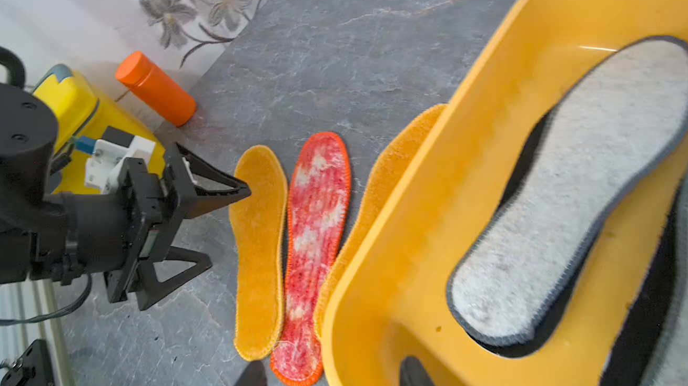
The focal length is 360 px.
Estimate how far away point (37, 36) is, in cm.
52.8
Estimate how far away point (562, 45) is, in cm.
30.9
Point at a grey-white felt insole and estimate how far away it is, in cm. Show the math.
Location: (622, 116)
Edge pixels: (465, 328), (680, 40)
Size in the image = sqrt((680 - 465)^2 + (328 - 40)^2) = 359 px
Real size ≈ 25.6 cm
Depth = focal length * real size / size in the image = 360 * 25.6 / 359 = 25.7 cm
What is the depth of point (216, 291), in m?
0.40
